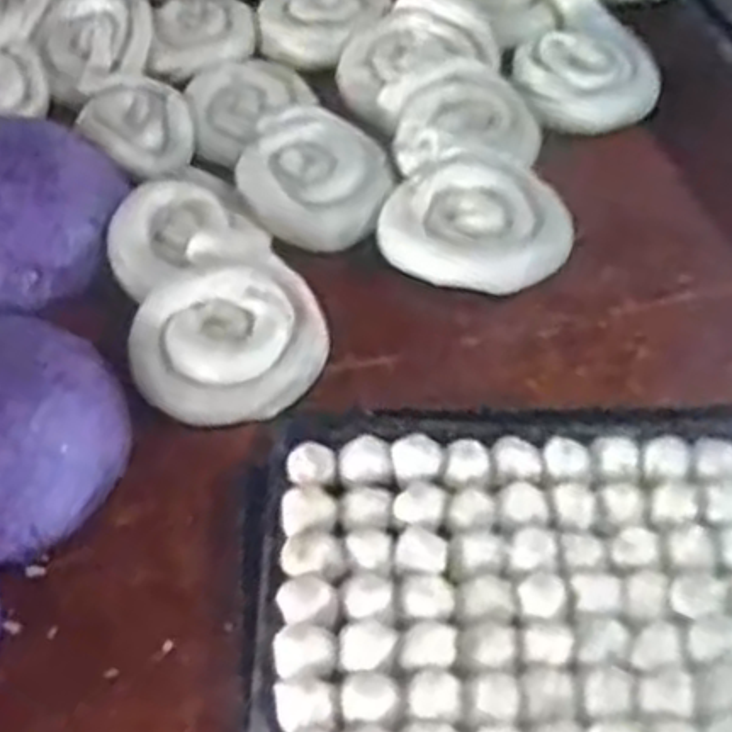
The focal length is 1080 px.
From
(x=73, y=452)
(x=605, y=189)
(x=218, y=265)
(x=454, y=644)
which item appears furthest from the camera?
(x=605, y=189)

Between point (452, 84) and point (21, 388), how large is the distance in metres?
0.384

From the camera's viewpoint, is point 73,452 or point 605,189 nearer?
point 73,452

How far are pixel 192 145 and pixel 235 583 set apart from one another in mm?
349

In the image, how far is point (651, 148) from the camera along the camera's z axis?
2.559 feet

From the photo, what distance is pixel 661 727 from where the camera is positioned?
52.2 cm

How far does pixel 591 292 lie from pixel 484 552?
21.9cm

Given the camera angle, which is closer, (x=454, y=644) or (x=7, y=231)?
(x=454, y=644)

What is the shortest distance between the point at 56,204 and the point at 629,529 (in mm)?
416

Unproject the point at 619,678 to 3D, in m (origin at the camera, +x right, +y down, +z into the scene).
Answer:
(0.118, 0.148, 0.538)

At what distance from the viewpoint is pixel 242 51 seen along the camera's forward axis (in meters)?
0.856

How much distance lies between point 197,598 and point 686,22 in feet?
1.751

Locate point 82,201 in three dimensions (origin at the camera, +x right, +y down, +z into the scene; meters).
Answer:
(-0.194, -0.113, 0.723)

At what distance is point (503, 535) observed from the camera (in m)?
0.578

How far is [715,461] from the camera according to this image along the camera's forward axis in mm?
598

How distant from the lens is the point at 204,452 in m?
0.652

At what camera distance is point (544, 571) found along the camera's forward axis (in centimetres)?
56.8

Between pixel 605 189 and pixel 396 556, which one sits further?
pixel 605 189

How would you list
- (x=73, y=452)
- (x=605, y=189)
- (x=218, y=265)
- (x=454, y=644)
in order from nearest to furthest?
(x=454, y=644), (x=73, y=452), (x=218, y=265), (x=605, y=189)

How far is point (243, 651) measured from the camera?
1.870ft

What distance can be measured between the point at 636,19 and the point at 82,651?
1.968ft

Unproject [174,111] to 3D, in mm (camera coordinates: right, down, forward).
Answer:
(-146, -194, 808)

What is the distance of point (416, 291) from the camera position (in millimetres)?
714
